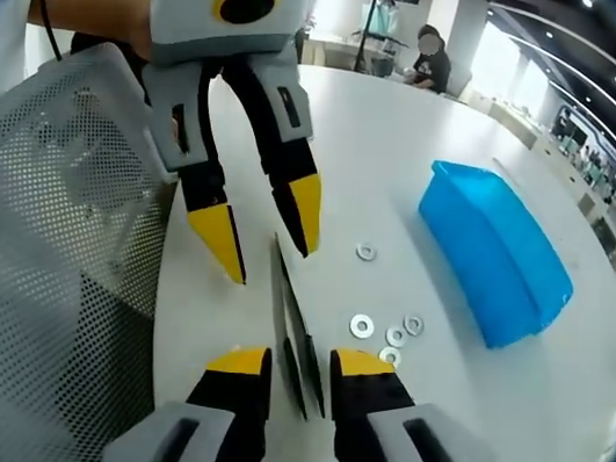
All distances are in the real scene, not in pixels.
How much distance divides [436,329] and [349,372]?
3.86 inches

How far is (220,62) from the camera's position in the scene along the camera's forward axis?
0.352ft

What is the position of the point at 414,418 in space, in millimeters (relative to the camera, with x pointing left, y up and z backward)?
(-33, -56, -53)

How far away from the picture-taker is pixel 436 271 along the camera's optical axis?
18.1 cm

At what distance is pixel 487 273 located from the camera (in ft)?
0.482

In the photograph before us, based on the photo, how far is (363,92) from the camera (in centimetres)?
49.1

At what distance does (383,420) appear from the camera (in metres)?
0.055

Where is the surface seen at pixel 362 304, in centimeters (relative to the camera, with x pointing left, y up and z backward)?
(-3.6, -4.8, -15.3)

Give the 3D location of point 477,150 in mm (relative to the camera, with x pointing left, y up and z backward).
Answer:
(-359, 174, -411)

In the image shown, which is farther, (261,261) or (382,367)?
(261,261)

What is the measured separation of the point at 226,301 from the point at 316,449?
10.3 cm

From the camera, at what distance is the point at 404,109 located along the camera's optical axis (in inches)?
18.21

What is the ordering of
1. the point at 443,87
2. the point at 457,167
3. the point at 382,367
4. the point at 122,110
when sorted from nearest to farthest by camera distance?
the point at 382,367 → the point at 122,110 → the point at 457,167 → the point at 443,87

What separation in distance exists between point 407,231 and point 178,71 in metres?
0.209

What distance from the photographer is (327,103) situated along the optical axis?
0.389 m

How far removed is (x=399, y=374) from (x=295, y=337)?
0.069 m

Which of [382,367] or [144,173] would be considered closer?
[382,367]

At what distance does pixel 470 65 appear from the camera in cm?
272.0

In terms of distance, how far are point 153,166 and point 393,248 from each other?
235 mm

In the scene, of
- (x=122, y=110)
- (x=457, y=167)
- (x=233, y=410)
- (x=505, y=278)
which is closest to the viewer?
(x=233, y=410)

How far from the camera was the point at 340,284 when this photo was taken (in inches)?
6.34

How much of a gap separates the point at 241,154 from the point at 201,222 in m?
0.154

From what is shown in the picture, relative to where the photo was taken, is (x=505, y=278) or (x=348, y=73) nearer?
(x=505, y=278)
